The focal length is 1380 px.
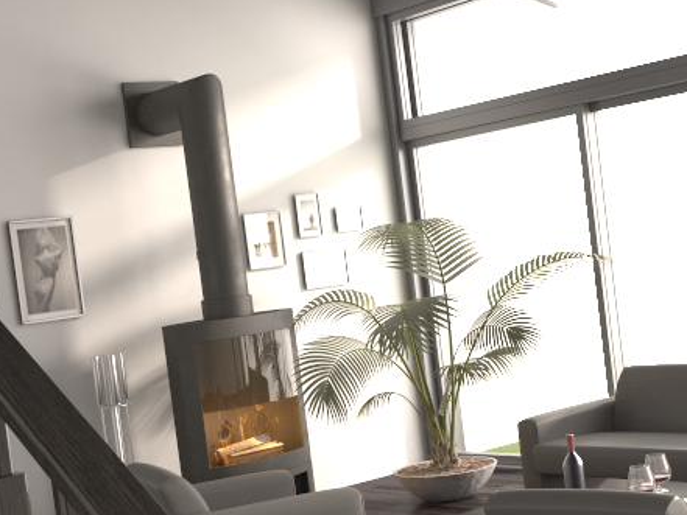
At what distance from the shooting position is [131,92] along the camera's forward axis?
8.19 metres

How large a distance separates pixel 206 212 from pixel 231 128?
1040 millimetres

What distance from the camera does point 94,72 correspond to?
8.07 meters

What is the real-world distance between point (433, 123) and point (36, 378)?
7.69 meters

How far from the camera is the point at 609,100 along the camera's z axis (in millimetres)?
8122

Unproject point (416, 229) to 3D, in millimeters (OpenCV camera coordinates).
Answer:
(437, -165, 8260)

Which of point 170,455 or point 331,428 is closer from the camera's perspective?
point 170,455

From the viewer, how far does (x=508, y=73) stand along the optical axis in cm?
1022

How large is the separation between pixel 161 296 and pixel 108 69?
1368 mm

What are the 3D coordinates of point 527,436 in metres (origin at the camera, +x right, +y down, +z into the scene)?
(0.96, 0.94, 7.17)

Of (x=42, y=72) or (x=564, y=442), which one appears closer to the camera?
(x=564, y=442)

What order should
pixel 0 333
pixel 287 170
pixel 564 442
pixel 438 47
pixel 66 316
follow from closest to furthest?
pixel 0 333 < pixel 564 442 < pixel 66 316 < pixel 287 170 < pixel 438 47

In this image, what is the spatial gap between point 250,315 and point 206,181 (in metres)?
0.79

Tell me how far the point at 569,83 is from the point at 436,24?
1854mm

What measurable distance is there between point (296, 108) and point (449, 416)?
233 cm

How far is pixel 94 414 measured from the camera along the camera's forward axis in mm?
7898

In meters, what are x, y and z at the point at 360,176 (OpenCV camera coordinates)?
(0.11, -0.54, 9.26)

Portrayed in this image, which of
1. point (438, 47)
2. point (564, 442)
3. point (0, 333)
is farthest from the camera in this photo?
point (438, 47)

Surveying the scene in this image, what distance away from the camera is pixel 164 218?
829cm

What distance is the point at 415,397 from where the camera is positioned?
9.42m

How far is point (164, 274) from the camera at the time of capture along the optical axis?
8.26 m

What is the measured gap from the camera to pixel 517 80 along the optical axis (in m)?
10.3

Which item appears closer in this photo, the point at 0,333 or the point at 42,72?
the point at 0,333
